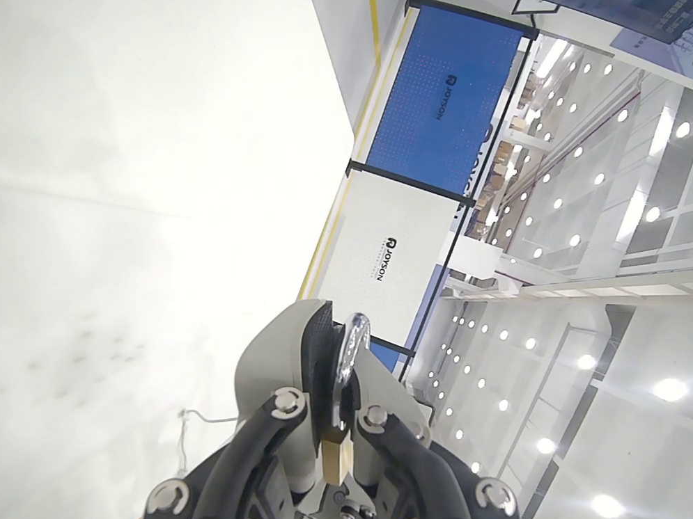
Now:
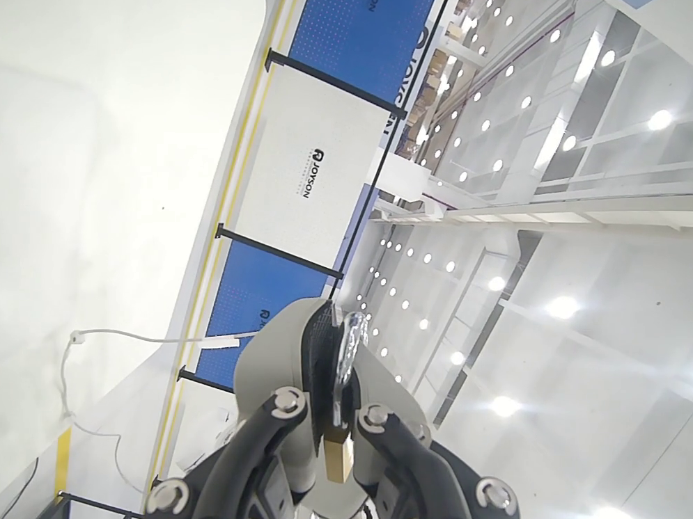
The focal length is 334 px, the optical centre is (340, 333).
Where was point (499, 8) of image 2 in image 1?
[562, 97]
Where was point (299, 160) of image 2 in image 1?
[373, 248]
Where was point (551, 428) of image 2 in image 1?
out of view
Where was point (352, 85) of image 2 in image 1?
[422, 182]
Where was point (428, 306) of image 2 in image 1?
[508, 385]
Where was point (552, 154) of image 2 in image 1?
[635, 226]
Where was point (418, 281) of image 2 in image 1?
[495, 358]
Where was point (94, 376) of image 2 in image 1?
[194, 447]
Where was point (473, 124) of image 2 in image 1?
[544, 203]
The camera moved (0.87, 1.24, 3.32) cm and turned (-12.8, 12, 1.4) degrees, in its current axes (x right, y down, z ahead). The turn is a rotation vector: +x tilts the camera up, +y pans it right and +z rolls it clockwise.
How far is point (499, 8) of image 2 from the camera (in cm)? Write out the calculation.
Same point in image 1: (562, 97)
Lens distortion: too large to triangulate
Depth by eye ~ 881.4 cm
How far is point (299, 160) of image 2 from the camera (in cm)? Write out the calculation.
Same point in image 1: (373, 248)
Lens distortion: small
Without the rotation = (373, 248) rotated by (12.8, -12, -1.4) degrees = (299, 162)
Shift in y = 162 - 160 = 2 px, too small to triangulate
Depth by eye ~ 276.3 cm
